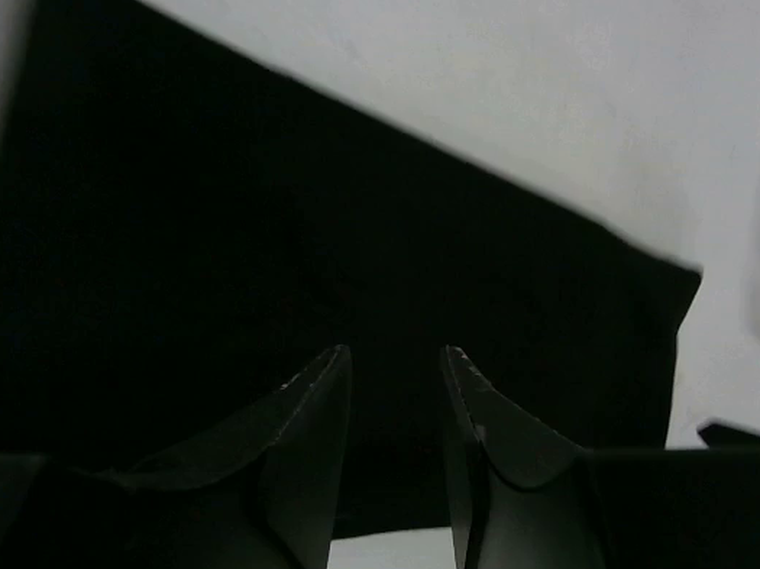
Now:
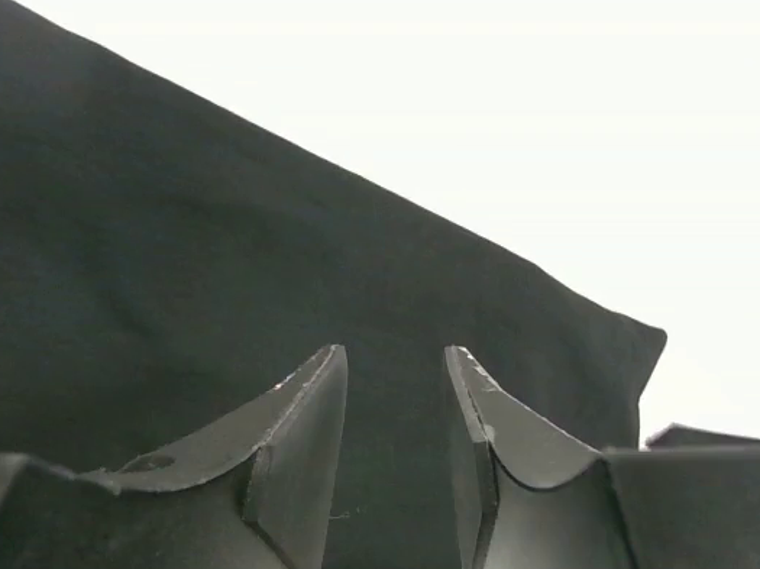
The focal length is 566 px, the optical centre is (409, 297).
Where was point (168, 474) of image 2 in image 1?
on the gripper
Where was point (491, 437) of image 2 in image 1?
on the gripper
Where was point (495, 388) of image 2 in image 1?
on the gripper
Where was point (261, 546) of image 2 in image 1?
on the gripper
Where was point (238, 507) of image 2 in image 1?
on the gripper
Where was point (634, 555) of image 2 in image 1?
on the gripper
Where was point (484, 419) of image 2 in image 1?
on the gripper
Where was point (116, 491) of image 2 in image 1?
on the gripper
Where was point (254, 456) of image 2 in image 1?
on the gripper
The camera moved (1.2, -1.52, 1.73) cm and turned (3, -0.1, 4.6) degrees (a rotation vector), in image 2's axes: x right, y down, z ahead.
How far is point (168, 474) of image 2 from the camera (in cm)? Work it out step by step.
Same point in image 1: it moves with the camera, so can't triangulate
Depth ~ 6.7 cm
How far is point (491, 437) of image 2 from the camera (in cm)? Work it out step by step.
Same point in image 1: it moves with the camera, so can't triangulate
Depth ~ 8.4 cm
